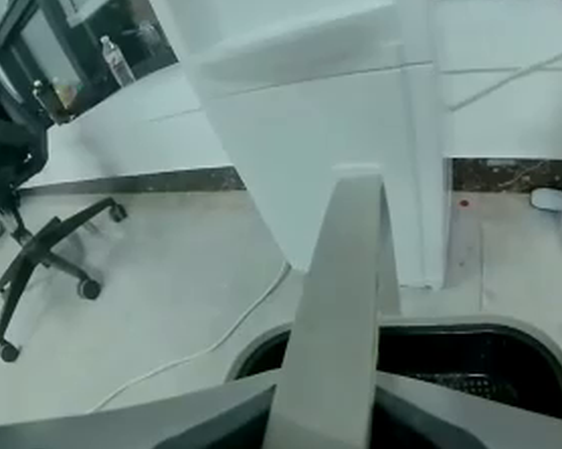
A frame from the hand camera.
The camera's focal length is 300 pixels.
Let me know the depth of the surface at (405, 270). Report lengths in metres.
Around 0.458 metres
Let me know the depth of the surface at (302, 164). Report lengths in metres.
Around 0.386 metres
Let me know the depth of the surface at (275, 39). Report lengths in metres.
Around 0.251 metres
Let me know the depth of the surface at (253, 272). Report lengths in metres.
Around 0.693 metres
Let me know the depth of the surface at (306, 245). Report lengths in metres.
Around 0.527 metres
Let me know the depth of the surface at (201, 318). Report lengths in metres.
Around 0.653 metres
